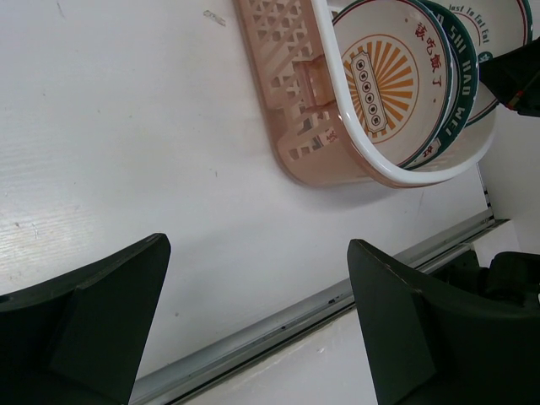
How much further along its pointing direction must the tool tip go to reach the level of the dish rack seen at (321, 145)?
18 centimeters
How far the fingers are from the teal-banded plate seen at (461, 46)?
32 centimeters
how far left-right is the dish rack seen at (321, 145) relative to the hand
6 centimeters to the right
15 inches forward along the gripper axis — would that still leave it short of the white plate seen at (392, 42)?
no
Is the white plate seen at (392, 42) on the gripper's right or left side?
right
